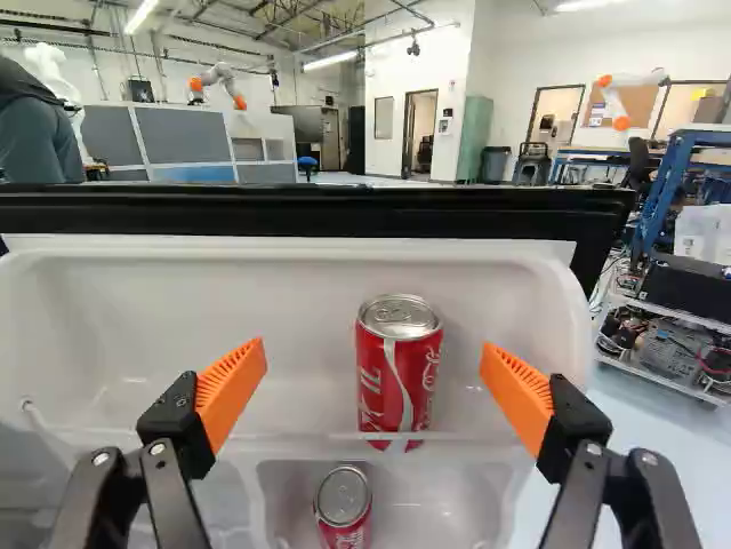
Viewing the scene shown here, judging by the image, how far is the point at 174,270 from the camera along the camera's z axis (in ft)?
0.628

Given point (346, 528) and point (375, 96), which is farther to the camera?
point (375, 96)

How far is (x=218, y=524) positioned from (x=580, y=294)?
13.83 inches

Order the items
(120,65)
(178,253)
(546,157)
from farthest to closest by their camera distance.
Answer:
(120,65), (546,157), (178,253)

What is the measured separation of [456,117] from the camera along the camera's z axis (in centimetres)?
620.5

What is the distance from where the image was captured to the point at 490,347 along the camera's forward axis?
0.175 m

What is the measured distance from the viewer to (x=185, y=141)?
282.3cm

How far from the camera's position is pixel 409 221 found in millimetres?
177

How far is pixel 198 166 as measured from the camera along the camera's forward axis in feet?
9.750

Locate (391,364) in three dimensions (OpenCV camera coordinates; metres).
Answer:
(0.009, 0.046, 0.158)

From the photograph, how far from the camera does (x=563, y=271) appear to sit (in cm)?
16.5

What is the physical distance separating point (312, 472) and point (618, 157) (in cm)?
488.1

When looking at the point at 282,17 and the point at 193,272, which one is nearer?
the point at 193,272

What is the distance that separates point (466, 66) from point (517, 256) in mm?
7419

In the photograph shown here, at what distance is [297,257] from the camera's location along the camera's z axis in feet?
0.590

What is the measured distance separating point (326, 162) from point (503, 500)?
874.9 cm

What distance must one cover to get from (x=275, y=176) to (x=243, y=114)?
0.734 metres

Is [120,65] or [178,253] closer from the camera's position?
[178,253]

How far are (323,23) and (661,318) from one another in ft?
28.955

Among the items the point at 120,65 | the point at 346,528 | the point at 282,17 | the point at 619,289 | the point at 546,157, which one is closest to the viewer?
the point at 346,528

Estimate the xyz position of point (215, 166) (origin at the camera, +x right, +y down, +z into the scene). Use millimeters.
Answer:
(-1824, -1346, 3098)

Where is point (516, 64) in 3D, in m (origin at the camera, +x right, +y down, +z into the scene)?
(3.106, -4.840, 5.918)

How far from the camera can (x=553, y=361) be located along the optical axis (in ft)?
0.543
